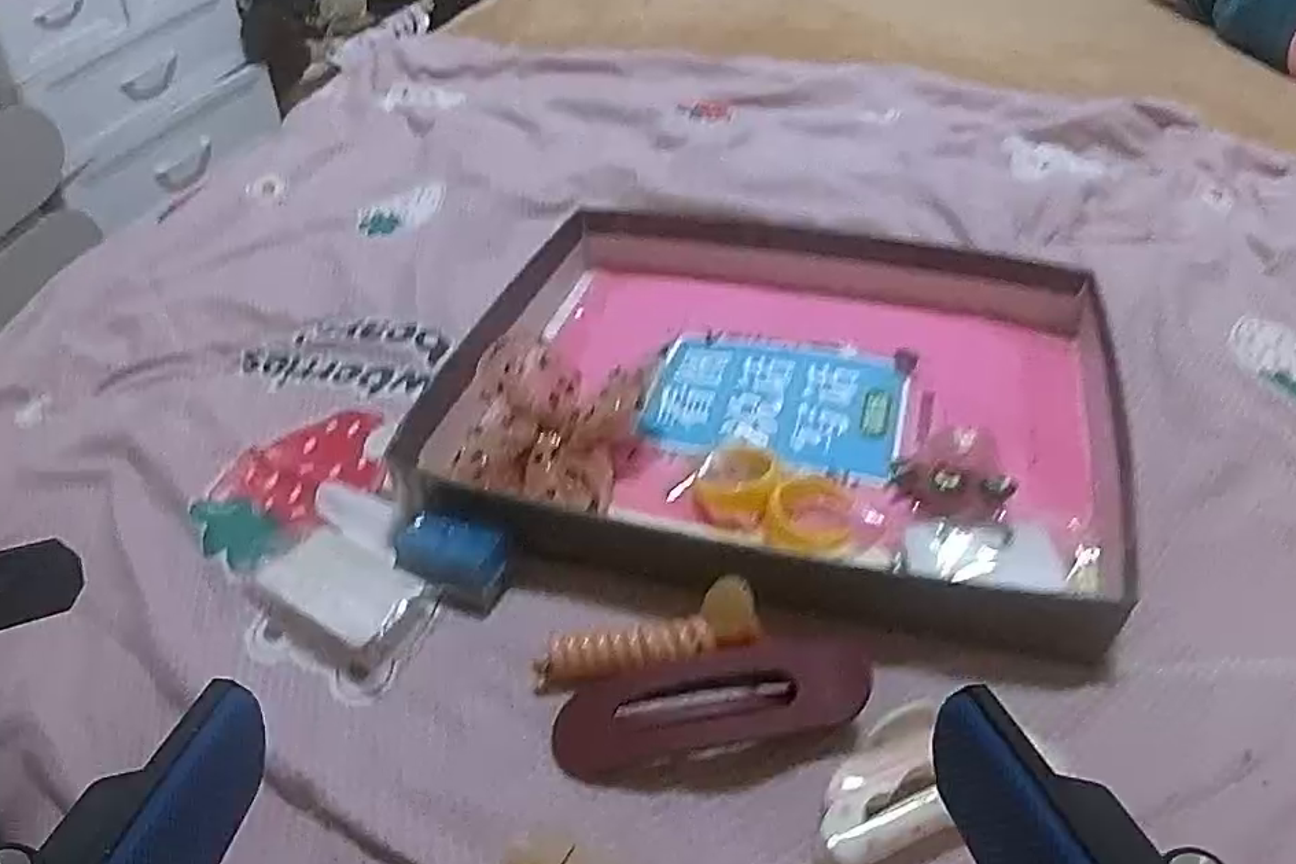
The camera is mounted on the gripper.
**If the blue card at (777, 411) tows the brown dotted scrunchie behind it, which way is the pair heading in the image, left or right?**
Right.

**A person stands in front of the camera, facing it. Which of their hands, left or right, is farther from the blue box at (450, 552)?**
Left.

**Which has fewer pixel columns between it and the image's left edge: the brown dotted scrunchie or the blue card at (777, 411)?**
The brown dotted scrunchie.

